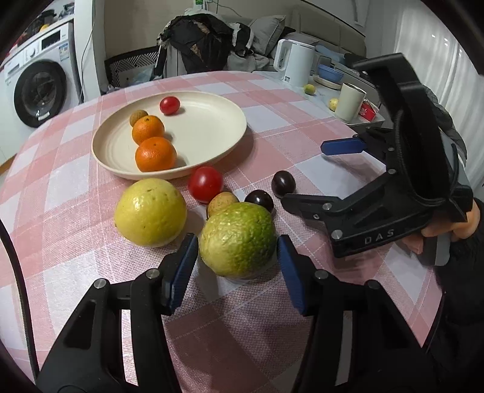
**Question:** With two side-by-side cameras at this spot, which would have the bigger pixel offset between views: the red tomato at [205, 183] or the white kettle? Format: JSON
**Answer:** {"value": "the red tomato"}

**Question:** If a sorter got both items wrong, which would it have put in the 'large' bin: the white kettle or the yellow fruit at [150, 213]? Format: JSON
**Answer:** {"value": "the yellow fruit"}

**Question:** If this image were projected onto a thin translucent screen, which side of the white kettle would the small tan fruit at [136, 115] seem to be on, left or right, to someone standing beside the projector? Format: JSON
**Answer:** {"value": "left"}

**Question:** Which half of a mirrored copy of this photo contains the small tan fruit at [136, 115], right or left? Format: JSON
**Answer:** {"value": "right"}

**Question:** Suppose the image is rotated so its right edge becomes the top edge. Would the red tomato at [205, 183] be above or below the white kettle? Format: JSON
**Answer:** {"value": "below"}

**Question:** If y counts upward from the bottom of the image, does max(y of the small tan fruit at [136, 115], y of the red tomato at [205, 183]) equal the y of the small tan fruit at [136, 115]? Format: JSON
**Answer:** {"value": "yes"}

